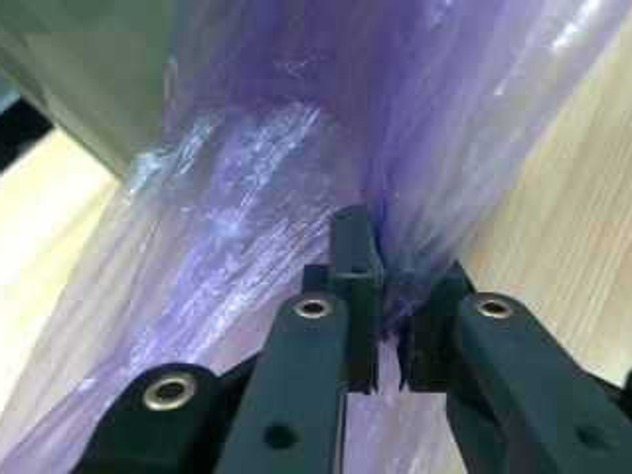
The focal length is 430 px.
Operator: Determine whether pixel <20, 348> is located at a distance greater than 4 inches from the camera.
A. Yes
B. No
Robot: A
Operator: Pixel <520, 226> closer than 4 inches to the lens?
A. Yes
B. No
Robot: B
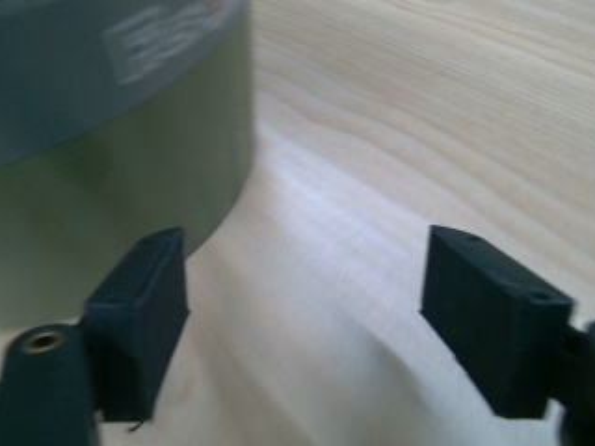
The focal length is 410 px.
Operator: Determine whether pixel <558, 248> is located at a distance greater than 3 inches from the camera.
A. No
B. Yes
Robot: B
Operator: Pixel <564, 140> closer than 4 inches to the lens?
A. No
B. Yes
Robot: A
